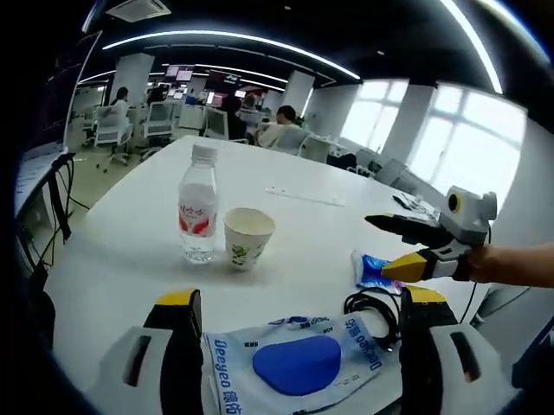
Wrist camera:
[request] Suppose the camera were aimed squarely at the white paper cup. Which way, right or left, should it pan to center the blue plastic packet near [368, 265]?
[reply] Right.
[request] Flicking between left and right images of a stereo camera here, which would appear to jump less: the white paper cup or the thin white strip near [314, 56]?
[reply] The thin white strip.
[request] Drag the blue plastic packet near [368, 265] horizontally toward the nearest side edge of the frame. Which of its sides is at the front, right or left?
[reply] Right.
[request] Measuring distance in pixels from the image's bottom edge, which of the thin white strip or the blue plastic packet near [368, 265] is farther?
[reply] The thin white strip.
